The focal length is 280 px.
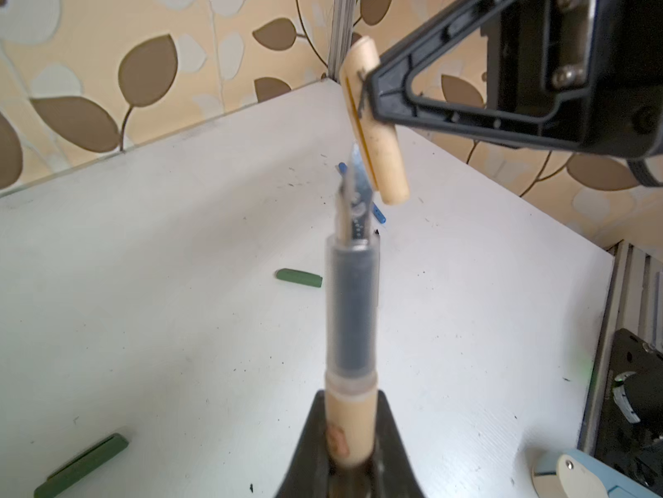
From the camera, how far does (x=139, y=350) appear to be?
0.302 metres

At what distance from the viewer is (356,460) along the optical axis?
0.202 ft

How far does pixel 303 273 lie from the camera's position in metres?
0.361

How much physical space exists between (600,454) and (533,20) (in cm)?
39.5

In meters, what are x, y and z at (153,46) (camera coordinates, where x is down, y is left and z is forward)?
(-0.288, 0.269, 0.442)

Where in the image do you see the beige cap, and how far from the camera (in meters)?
(377, 129), 0.106 meters

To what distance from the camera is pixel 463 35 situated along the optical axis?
0.298ft

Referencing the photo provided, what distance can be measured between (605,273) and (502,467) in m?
0.368

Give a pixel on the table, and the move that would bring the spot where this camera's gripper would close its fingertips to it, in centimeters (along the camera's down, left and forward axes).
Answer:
(126, 280), offset (-1.6, 24.6, 25.0)

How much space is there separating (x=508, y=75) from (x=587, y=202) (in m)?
0.575

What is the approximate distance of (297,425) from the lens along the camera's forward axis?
0.275 metres

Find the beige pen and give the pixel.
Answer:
[352,318]

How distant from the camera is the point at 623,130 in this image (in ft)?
0.285

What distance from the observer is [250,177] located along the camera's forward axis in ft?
1.530

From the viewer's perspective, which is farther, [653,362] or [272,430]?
[653,362]

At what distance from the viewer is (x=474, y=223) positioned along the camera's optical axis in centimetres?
46.1

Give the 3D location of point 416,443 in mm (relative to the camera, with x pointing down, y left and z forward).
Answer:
(183, -87, 274)

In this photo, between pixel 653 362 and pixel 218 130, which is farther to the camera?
pixel 218 130

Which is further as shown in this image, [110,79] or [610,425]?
[110,79]

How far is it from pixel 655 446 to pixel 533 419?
0.130 m
